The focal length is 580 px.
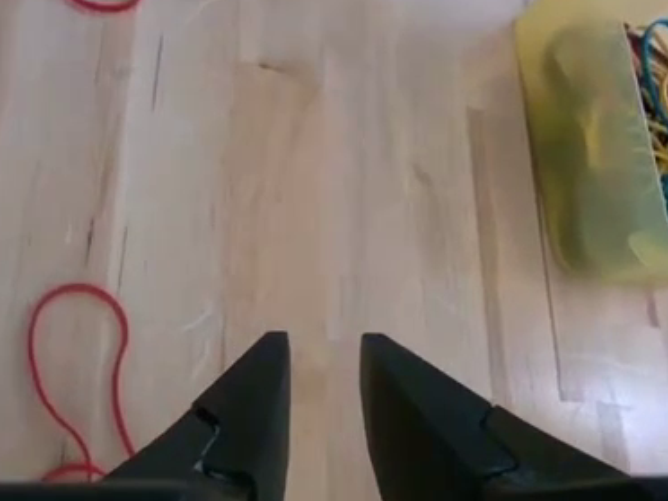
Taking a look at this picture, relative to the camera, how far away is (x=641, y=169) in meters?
0.28

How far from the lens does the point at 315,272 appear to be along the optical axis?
250 mm

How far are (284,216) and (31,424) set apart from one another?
0.412 feet

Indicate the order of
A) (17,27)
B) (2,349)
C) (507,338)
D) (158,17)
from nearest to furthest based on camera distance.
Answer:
(2,349)
(17,27)
(158,17)
(507,338)

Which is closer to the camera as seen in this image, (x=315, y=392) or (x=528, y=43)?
(x=315, y=392)

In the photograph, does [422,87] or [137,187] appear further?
[422,87]

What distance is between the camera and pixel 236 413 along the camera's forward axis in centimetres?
7.1

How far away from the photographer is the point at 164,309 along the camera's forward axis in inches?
8.39

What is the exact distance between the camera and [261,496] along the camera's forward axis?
0.195 feet

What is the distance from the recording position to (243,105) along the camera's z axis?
10.08 inches

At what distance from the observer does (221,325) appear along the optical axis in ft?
0.73

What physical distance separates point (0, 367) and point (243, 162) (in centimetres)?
12.3

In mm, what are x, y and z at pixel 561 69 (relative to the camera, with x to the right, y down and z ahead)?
(121, -97, 328)

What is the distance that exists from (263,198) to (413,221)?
0.255ft

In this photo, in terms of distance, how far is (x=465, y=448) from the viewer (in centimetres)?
6.7

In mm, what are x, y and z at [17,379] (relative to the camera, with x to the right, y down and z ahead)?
(-104, 42, 182)

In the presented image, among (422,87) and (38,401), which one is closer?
(38,401)

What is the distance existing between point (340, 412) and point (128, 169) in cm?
12.7

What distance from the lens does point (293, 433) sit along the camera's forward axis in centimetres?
22.4

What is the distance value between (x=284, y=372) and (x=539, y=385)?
23.7 cm

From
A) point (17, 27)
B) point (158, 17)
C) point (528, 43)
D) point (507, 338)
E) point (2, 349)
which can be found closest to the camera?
point (2, 349)

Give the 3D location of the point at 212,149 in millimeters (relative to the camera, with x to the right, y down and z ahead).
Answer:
(-51, -42, 242)

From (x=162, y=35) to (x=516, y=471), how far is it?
0.24 m
